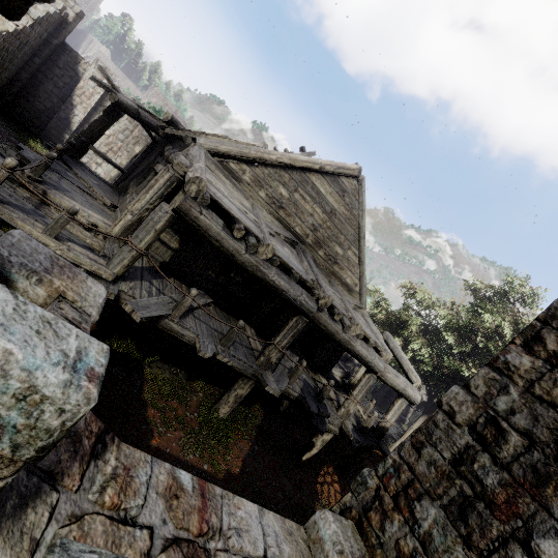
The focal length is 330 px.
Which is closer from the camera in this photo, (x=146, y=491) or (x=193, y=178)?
(x=146, y=491)

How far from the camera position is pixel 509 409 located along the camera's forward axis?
10.8ft

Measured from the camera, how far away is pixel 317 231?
1093cm

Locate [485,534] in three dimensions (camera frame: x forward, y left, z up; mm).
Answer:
(2904, -1660, -2064)

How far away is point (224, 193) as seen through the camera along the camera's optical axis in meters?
7.77

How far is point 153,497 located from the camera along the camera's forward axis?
2269 mm

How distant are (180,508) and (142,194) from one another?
7.23m

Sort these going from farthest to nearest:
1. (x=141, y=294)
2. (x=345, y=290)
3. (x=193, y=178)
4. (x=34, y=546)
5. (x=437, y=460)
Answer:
(x=345, y=290), (x=141, y=294), (x=193, y=178), (x=437, y=460), (x=34, y=546)

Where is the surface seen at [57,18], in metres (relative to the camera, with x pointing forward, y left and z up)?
(16.48, 11.95, 14.08)

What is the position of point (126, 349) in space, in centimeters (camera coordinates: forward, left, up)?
(864, 405, -184)

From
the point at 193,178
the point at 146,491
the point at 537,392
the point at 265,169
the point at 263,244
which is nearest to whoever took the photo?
the point at 146,491

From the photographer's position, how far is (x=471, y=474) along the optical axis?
3.19m

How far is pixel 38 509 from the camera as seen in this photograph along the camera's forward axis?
66.8 inches

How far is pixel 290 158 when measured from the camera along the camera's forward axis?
370 inches

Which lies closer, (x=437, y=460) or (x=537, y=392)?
(x=537, y=392)

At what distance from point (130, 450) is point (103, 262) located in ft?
16.3

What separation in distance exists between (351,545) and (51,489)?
2.74 meters

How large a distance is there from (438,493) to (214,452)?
6319 mm

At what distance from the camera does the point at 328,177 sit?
33.5ft

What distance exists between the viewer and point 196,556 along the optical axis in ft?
7.45

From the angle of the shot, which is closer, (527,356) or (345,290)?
(527,356)

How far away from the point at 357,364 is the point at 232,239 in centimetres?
3177

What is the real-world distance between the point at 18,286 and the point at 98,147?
25433 millimetres
